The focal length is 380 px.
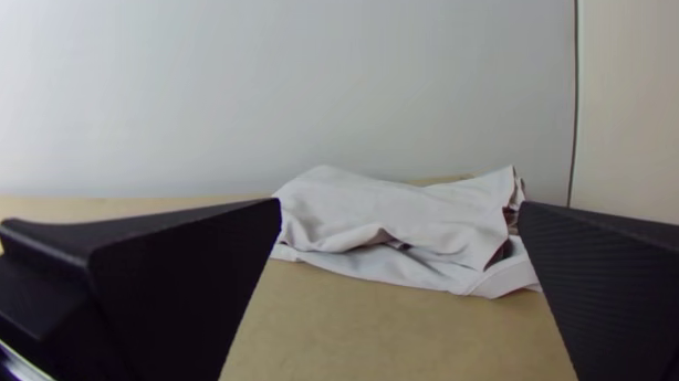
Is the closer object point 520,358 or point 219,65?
point 520,358

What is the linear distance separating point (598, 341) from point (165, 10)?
61.0cm

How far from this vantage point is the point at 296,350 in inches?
10.58

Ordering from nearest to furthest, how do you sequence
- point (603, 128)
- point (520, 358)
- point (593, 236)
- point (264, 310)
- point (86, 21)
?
point (593, 236) → point (520, 358) → point (264, 310) → point (86, 21) → point (603, 128)

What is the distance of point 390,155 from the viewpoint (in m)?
0.60

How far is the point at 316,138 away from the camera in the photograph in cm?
58.2

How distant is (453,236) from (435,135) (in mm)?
271

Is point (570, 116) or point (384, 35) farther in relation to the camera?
point (570, 116)

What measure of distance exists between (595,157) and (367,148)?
46.3 centimetres

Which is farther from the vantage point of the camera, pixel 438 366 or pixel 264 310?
pixel 264 310

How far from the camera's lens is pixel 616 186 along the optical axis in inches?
23.96

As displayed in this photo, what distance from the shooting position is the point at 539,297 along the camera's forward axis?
0.28m

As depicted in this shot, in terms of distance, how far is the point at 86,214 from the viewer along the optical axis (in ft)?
1.60

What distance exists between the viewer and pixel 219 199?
55.8 cm

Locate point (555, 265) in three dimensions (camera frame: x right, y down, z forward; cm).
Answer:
(5.2, 2.1, 8.2)

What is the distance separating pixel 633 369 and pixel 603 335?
0.01 m

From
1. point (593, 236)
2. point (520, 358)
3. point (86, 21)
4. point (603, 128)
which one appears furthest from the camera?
point (603, 128)

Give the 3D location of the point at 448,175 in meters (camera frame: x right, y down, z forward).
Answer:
(0.183, -0.024, 0.627)

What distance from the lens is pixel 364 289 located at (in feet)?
1.10

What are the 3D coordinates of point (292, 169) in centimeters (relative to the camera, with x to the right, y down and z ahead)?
(-7.4, -3.2, 59.6)

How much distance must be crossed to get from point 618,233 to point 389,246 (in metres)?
0.34

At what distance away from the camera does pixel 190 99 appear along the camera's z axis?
54.3cm

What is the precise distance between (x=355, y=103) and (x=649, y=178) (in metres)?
0.55
